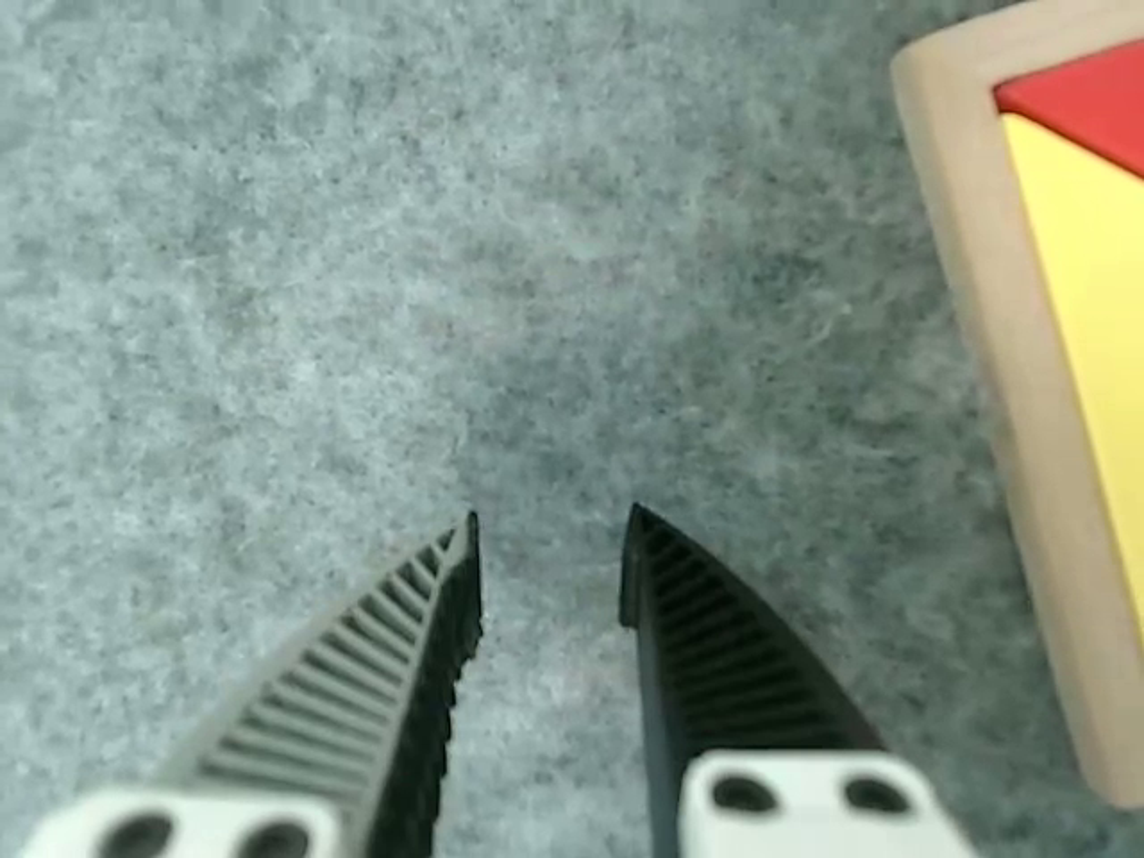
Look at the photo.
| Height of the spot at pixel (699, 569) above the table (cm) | 1.9 |
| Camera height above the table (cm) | 12.3 |
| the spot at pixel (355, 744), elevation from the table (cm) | 4.7 |
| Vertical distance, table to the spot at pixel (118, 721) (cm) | 0.0 |
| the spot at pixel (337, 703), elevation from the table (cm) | 4.2 |
